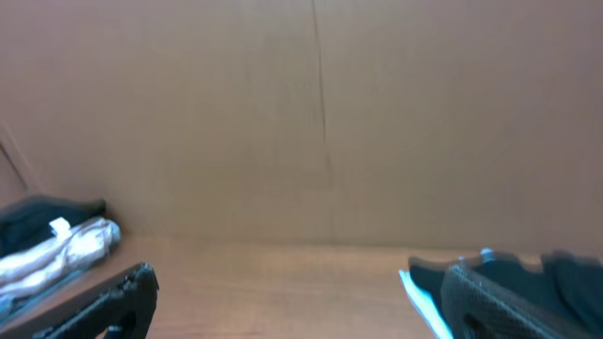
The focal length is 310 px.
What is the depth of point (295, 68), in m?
0.56
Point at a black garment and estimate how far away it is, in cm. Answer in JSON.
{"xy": [25, 217], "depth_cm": 67.4}
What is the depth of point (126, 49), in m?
0.61
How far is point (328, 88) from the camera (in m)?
0.56
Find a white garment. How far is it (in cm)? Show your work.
Pixel: (36, 266)
Edge pixels: (49, 239), (65, 275)
Size in pixels = √((65 − 49)² + (275 − 239)²) = 39 px
True size ≈ 8.3 cm
Depth = focal length × true size / size in pixels = 310 × 8.3 / 39 = 66.0 cm
